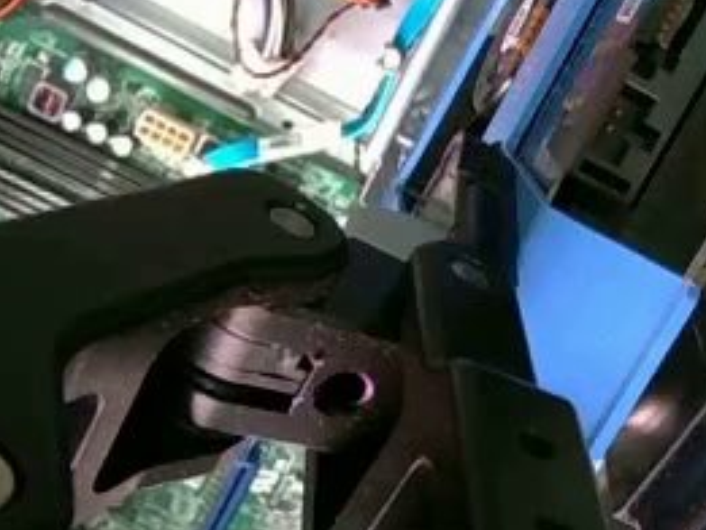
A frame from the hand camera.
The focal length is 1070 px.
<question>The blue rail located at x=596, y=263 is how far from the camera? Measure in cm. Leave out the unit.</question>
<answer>13.8</answer>
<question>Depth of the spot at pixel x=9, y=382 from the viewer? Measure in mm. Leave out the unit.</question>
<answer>77</answer>
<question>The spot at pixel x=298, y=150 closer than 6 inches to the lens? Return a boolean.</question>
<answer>false</answer>
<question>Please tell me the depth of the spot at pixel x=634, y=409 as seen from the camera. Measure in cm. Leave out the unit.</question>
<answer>13.8</answer>
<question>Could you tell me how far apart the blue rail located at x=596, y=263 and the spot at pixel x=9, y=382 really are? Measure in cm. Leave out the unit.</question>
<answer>8.3</answer>
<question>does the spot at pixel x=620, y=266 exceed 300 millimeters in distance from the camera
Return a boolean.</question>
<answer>false</answer>
